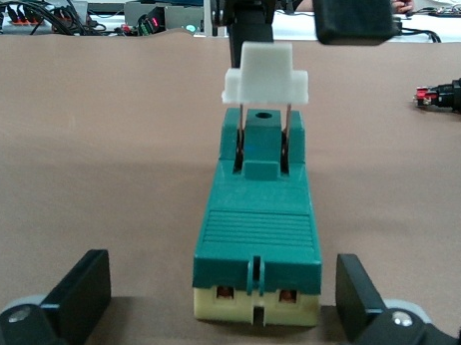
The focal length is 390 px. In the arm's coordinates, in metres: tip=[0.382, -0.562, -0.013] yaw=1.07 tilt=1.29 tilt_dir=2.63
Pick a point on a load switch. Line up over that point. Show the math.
Load switch: pixel (258, 229)
Where the gripper would land: (223, 274)
Error right in the picture: about 0.014 m
Error up in the picture: about -0.013 m, after correcting for the viewing angle (in raw pixels, the point is above the landing spot)
Picture right, in the arm's axes = (cos(yaw), sin(yaw)) = (cos(1.07), sin(1.07)) = (0.480, 0.877)
Picture up, in the arm's axes = (-sin(yaw), cos(yaw)) = (-0.877, 0.480)
Move = error right * picture right + error up * picture up = 0.014 * (0.480, 0.877) + (-0.013) * (-0.877, 0.480) = (0.018, 0.006) m
Target = tip + move = (0.382, -0.562) + (0.018, 0.006) = (0.400, -0.556) m
Distance to move = sqrt(0.018^2 + 0.006^2) = 0.019 m
Lined up before the move (within 0.02 m)? 0.019 < 0.02, so yes
